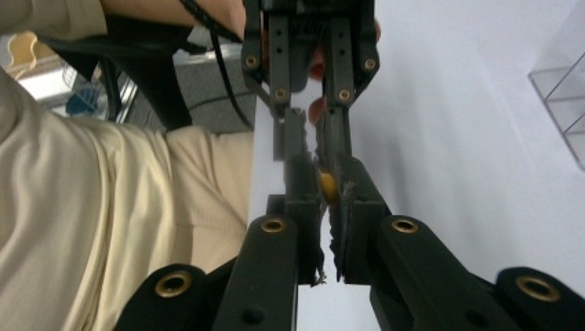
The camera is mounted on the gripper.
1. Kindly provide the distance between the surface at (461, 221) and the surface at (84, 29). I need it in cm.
Around 45.2 centimeters
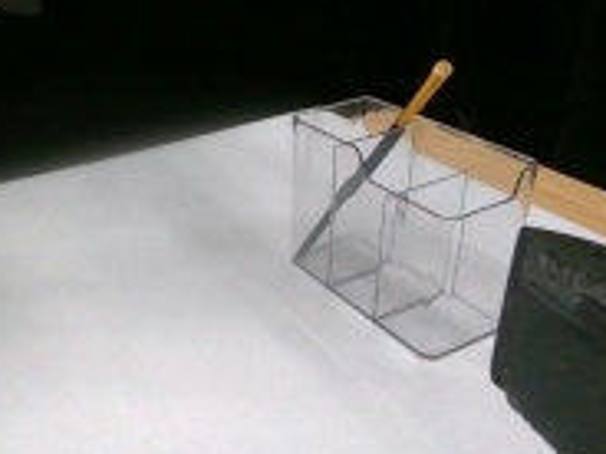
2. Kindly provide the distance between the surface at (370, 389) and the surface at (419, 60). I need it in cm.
Around 139.3 centimeters
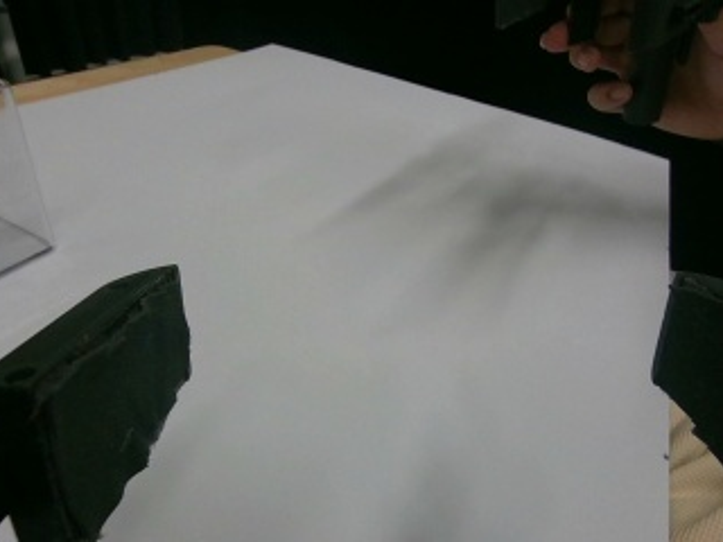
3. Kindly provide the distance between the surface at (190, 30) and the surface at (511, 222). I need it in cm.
Around 138.8 centimeters
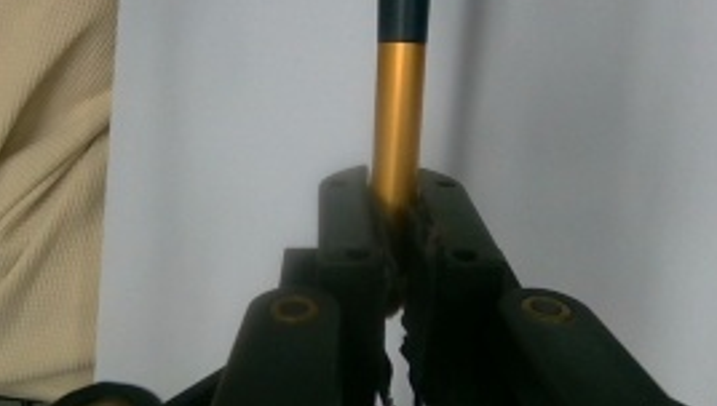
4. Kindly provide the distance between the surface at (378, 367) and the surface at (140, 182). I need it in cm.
Around 15.5 centimeters
